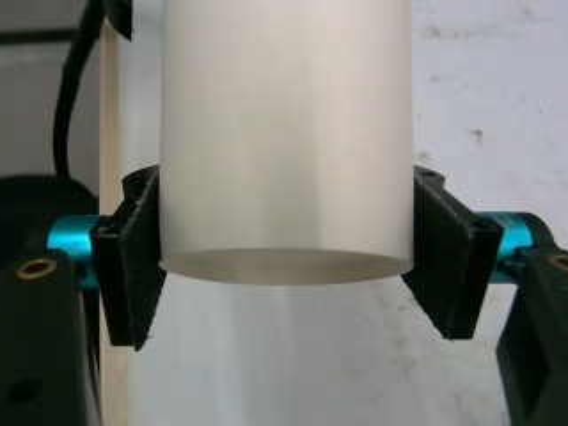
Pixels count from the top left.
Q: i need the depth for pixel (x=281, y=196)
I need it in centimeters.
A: 7.2 cm.
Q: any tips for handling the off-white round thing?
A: squeeze gently and keep it level
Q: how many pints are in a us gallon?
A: there are 8 us pints in a us gallon.
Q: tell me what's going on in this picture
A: a gripper with black pads is holding a smooth off-white cylinder above a pale, stained surface.
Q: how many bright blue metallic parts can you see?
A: there are two, one on each side.
